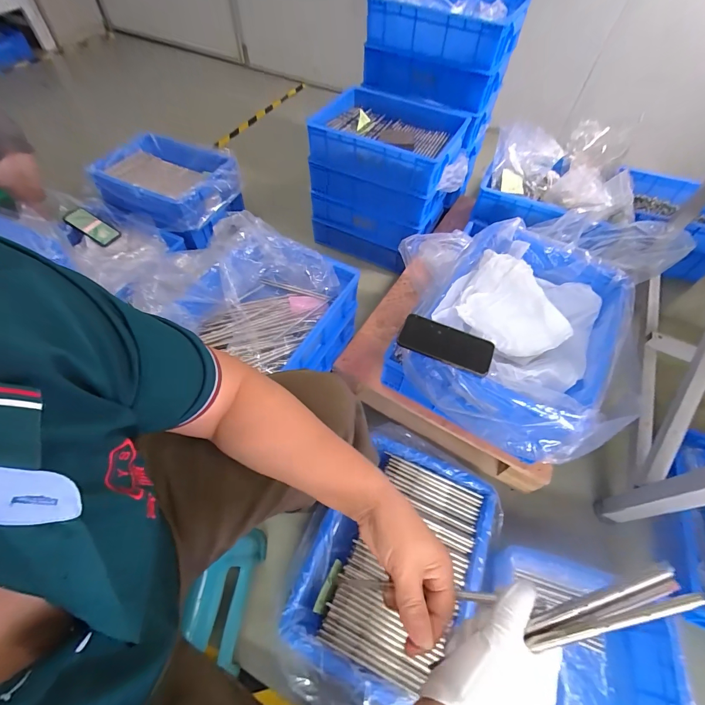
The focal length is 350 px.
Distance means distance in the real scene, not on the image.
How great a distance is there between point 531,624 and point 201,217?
4.245 feet

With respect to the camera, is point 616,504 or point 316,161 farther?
point 316,161

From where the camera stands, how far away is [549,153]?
0.93 m

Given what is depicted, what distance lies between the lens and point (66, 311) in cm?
20.6

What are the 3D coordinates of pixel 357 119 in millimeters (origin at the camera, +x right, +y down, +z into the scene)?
(15, -694, 1044)

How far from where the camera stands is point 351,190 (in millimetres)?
1065

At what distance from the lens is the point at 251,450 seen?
374 mm

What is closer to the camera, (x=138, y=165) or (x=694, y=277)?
(x=694, y=277)

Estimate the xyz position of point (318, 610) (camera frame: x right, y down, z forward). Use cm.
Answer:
(-6.4, 48.3, 65.5)

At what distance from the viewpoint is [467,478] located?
0.76 m

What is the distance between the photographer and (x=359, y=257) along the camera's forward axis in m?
1.27

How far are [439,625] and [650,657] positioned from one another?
673mm

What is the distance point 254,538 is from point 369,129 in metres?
1.12

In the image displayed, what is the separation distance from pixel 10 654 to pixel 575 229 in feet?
3.75

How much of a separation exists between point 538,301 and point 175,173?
1.40 meters

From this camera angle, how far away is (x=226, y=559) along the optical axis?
574mm

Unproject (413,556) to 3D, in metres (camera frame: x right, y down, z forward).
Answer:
(0.054, 0.180, 0.307)

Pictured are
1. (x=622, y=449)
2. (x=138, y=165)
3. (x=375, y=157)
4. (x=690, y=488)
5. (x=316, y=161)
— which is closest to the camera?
(x=690, y=488)

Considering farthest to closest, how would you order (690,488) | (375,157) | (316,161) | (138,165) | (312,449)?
1. (138,165)
2. (316,161)
3. (375,157)
4. (690,488)
5. (312,449)

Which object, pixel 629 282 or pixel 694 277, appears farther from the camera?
pixel 694 277

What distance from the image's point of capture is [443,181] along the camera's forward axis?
99.3cm

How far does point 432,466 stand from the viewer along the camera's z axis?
781 mm

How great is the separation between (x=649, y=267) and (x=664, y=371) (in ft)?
1.36
